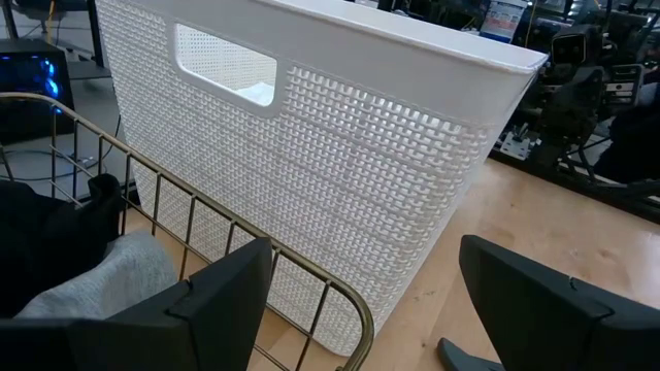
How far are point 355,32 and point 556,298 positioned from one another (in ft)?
0.383

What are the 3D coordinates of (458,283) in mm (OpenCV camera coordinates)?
(128, 97, 339)

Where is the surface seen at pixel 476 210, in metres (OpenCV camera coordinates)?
(0.207, 0.031, 0.478)

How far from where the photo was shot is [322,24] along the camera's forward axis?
14.3cm

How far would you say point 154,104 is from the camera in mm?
245

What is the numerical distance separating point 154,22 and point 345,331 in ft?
0.774

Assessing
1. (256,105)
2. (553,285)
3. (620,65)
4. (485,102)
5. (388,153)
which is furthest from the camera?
(620,65)

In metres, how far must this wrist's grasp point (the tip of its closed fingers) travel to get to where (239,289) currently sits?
0.044

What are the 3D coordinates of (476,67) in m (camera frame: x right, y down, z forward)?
(0.052, -0.044, 0.120)

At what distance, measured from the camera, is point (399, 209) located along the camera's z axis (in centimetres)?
16.4

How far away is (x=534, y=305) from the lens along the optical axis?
0.072 m

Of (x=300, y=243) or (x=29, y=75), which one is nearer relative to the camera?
(x=300, y=243)

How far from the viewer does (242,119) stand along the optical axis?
0.197m

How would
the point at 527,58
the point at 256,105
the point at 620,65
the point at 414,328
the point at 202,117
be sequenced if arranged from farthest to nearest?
the point at 620,65, the point at 527,58, the point at 414,328, the point at 202,117, the point at 256,105

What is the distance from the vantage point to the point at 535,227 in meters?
0.472

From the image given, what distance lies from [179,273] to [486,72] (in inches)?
10.64

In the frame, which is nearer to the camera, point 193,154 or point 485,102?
point 485,102

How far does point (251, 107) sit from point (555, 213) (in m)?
0.523

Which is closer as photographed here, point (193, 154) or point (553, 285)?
point (553, 285)

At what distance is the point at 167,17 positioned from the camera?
0.197m

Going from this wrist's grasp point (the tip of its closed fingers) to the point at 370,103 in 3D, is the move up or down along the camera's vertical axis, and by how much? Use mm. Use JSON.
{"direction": "up", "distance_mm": 57}

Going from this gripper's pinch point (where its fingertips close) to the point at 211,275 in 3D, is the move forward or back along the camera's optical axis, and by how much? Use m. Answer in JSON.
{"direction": "back", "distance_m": 0.033}

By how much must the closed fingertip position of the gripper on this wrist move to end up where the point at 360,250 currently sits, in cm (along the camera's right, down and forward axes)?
(0.5, 1.6, 8.0)

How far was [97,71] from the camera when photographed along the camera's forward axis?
279.4 cm

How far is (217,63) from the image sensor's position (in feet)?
1.171

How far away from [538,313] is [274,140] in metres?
0.151

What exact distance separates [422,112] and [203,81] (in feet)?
0.452
